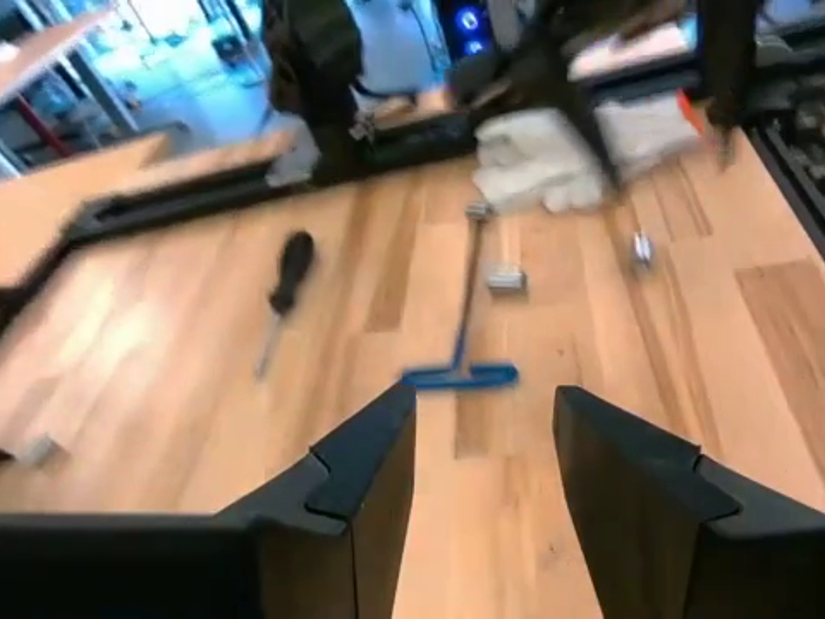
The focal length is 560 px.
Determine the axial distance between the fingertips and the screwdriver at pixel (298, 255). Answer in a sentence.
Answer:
The approach depth from the fingertips to the screwdriver is about 0.372 metres.
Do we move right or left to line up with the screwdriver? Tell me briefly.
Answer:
The screwdriver is positioned to the gripper's left.
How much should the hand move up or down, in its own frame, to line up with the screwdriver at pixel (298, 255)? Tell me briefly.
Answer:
Go 0.060 metres down.
